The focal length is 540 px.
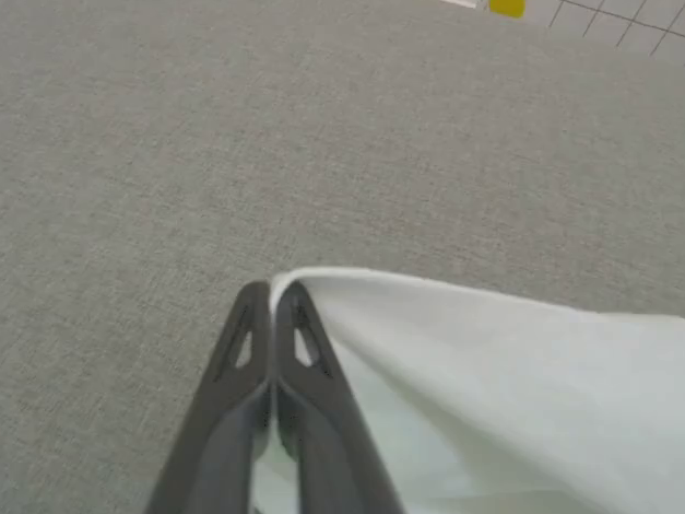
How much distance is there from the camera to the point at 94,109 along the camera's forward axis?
0.253 metres

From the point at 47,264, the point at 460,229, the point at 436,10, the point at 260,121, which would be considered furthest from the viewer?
the point at 436,10

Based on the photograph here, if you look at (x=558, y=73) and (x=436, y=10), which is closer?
(x=558, y=73)

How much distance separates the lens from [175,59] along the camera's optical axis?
0.287 meters

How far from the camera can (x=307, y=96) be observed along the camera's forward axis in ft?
0.915

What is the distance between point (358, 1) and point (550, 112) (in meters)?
0.148

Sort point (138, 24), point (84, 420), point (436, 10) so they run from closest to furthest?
1. point (84, 420)
2. point (138, 24)
3. point (436, 10)

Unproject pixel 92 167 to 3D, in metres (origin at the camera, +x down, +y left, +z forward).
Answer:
(-0.041, 0.113, 0.228)

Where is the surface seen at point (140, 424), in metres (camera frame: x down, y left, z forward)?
(0.055, 0.065, 0.165)

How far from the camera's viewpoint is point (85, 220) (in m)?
0.210

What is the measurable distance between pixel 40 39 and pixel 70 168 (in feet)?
0.391

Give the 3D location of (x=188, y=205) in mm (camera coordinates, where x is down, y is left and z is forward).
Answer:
(-23, 66, 223)

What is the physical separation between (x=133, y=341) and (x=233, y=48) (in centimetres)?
19.3

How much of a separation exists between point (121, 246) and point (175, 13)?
0.187m

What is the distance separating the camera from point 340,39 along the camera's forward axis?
321 millimetres

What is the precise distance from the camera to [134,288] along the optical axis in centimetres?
19.4

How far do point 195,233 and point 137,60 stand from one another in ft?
0.434

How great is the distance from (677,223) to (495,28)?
0.178 metres

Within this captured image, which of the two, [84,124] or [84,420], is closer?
[84,420]

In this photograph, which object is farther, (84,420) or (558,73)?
(558,73)

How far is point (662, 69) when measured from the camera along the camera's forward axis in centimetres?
36.7

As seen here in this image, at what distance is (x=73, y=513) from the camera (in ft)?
0.481

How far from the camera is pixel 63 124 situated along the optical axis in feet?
0.799
